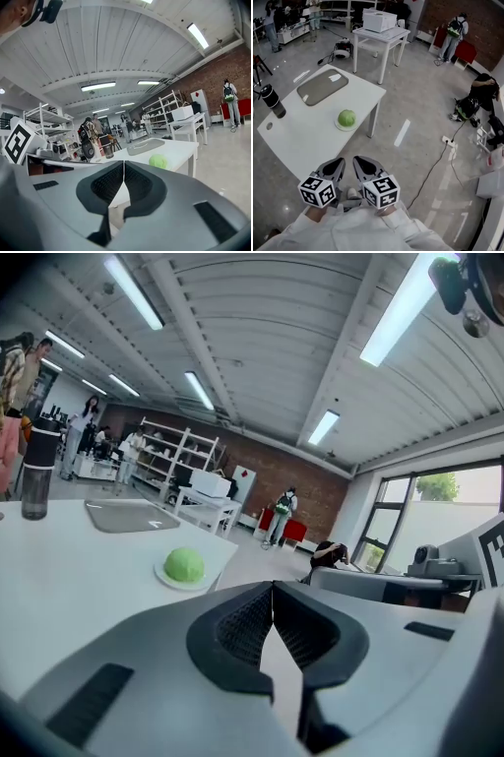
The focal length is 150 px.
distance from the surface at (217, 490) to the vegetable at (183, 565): 1.46 metres.
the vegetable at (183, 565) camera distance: 0.33 metres.
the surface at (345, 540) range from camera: 3.06 metres.
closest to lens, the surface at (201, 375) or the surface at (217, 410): The surface at (201, 375).
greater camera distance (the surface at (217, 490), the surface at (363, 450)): The surface at (363, 450).
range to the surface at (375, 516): 2.71 metres.
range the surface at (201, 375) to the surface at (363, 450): 3.92 metres.
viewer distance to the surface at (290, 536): 3.60 metres.
